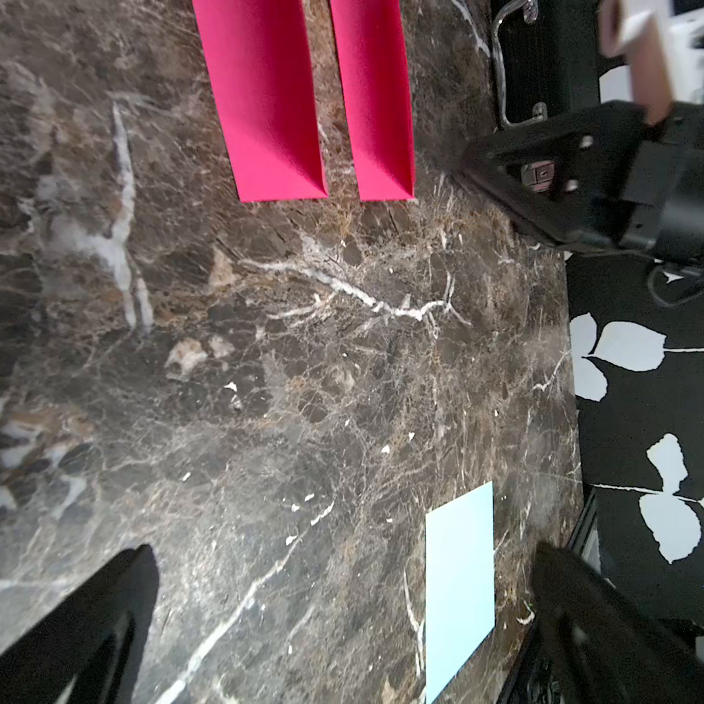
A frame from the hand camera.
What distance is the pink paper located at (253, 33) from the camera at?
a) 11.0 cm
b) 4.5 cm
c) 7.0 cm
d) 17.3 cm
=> d
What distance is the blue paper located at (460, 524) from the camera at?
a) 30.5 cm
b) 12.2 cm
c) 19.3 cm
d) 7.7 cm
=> a
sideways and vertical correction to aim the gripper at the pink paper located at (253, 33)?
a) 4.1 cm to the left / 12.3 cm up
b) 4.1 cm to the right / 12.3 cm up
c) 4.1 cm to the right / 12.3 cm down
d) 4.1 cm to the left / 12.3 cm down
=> a
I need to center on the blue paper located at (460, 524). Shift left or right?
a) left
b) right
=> b
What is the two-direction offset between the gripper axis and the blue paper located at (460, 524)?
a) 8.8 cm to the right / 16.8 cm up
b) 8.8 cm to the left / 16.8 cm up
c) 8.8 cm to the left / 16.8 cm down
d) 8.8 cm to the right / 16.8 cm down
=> d
